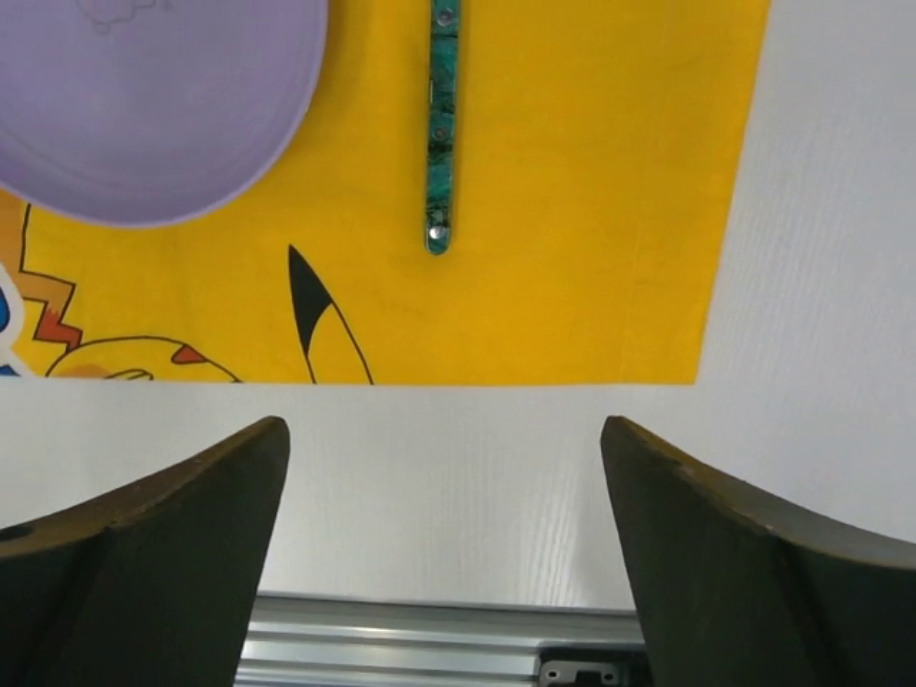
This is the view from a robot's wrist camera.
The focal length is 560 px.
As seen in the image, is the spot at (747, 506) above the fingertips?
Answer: no
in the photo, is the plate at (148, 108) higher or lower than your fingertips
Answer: higher
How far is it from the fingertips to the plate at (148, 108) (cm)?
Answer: 22.3 centimetres
